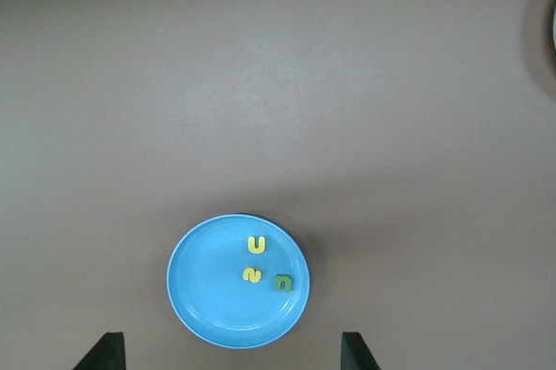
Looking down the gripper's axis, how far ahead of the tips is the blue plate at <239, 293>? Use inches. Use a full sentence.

Along the gripper's pointing direction, the blue plate at <239, 293> lies ahead of the fingertips by 14.1 inches.

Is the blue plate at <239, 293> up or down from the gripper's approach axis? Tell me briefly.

Move down.

